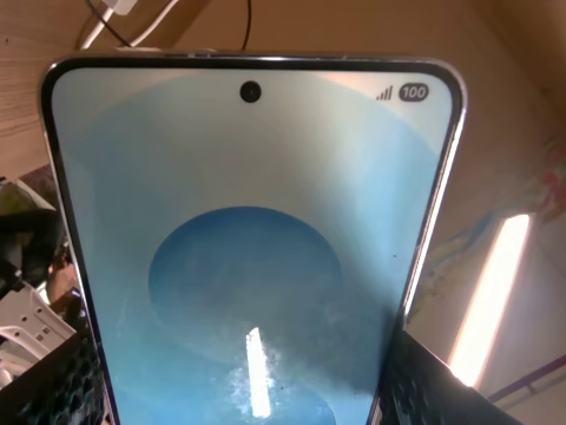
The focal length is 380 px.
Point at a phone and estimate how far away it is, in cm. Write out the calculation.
Position in the image: (252, 169)
Edge pixels: (71, 239), (428, 239)
Apparent size = 428 - 71 = 357 px
True size ~ 7.0 cm
Distance = focal length * true size / apparent size = 380 * 7.0 / 357 = 7.5 cm
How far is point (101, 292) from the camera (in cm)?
8.1
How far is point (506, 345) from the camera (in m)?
2.116
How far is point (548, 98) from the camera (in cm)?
77.5
